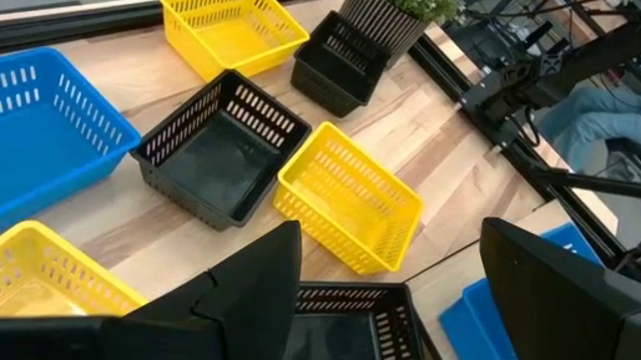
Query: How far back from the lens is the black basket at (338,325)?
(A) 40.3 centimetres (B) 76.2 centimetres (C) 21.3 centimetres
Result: (A) 40.3 centimetres
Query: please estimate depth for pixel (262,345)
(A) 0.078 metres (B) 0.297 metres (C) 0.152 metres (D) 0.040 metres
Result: (A) 0.078 metres
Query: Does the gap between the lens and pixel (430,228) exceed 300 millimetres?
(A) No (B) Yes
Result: (B) Yes
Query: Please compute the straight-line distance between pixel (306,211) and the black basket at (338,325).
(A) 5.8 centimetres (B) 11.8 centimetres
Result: (B) 11.8 centimetres
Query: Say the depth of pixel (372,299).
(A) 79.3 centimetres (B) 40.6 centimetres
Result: (B) 40.6 centimetres
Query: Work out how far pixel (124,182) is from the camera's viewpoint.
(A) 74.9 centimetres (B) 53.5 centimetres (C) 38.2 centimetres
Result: (C) 38.2 centimetres
